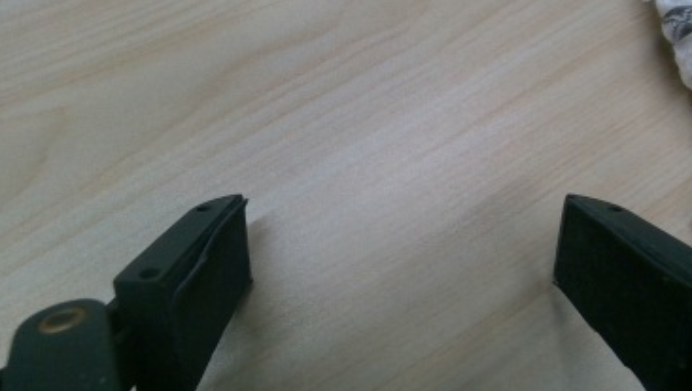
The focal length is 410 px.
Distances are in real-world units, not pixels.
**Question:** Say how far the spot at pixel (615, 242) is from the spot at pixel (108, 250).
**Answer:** The distance is about 11.5 centimeters.

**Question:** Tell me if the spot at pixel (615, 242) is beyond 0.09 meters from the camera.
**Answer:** no

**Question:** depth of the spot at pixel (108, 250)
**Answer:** It's 10.7 centimeters away.

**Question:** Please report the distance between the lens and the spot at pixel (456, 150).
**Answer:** That's 11.7 centimeters.

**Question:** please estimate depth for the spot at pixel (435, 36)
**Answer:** The camera is 12.9 centimeters from the spot at pixel (435, 36).

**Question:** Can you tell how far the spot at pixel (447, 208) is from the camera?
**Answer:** 11.2 centimeters, roughly.

